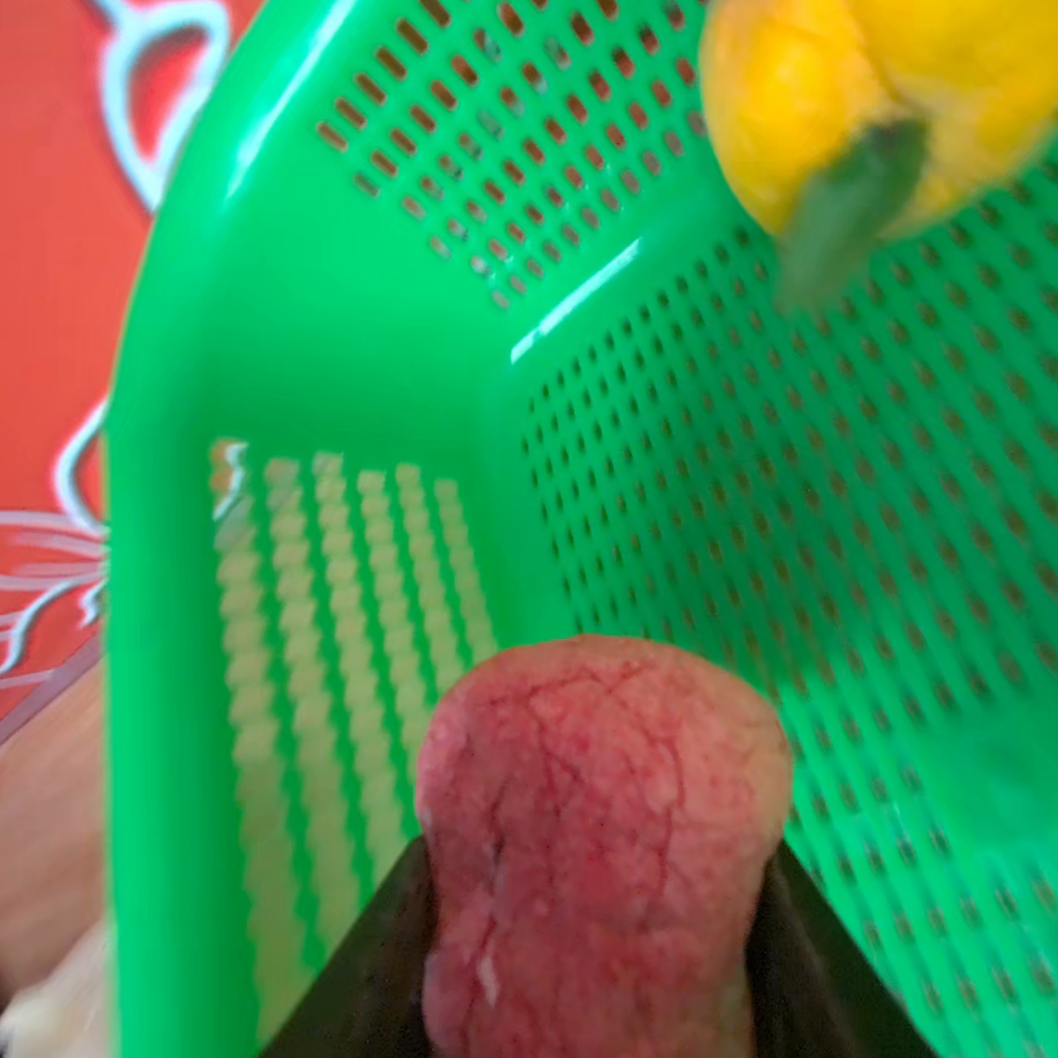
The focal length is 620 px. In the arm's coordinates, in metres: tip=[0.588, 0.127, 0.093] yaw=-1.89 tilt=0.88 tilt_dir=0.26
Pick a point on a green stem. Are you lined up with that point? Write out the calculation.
Green stem: at (852, 200)
Going straight down, the gripper lands at: (601, 867)
Gap right in the image ≈ 0.041 m
Gap up in the image ≈ 0.105 m
Image right, in the arm's axes = (cos(yaw), sin(yaw)) = (cos(-1.89), sin(-1.89)) = (-0.314, -0.949)
Image up, in the arm's axes = (-sin(yaw), cos(yaw)) = (0.949, -0.314)
Move = gap right × image right + gap up × image up = 0.041 × (-0.314, -0.949) + 0.105 × (0.949, -0.314) = (0.087, -0.072) m
Target = tip + move = (0.588, 0.127) + (0.087, -0.072) = (0.675, 0.055) m
Distance to move = √(0.087² + (-0.072)²) = 0.113 m
Lined up (within 0.02 m)? 0.113 ≥ 0.02, so no
